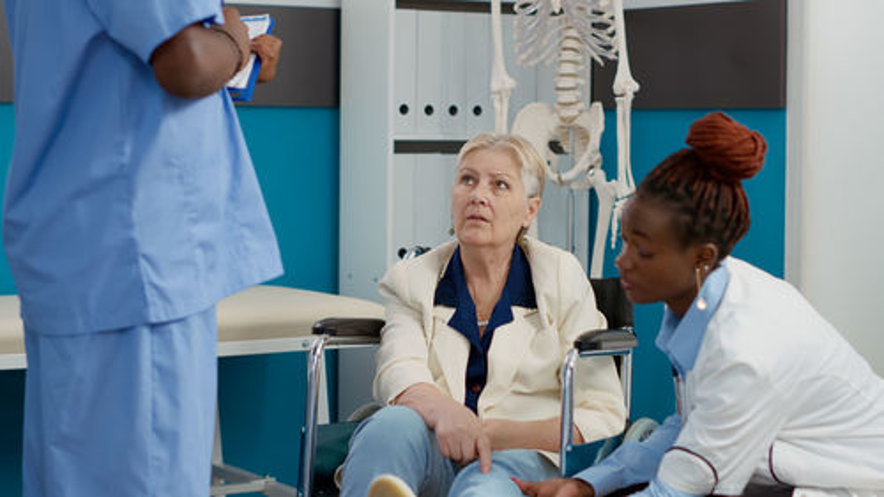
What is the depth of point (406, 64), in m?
3.471
